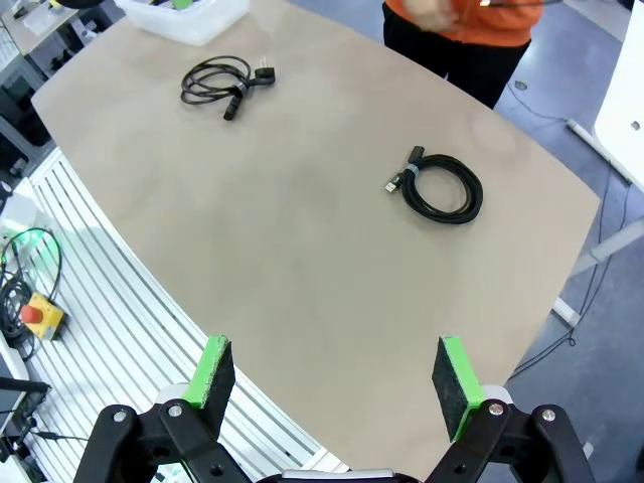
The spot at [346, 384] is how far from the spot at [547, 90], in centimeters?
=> roughly 215 centimeters
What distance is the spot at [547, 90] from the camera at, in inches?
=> It's about 68 inches away.
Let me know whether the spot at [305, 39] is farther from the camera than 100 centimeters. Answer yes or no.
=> No.
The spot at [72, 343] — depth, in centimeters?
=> The depth is 63 centimeters.
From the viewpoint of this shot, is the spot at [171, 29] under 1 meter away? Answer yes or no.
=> Yes.
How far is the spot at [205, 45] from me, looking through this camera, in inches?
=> Its depth is about 26 inches.
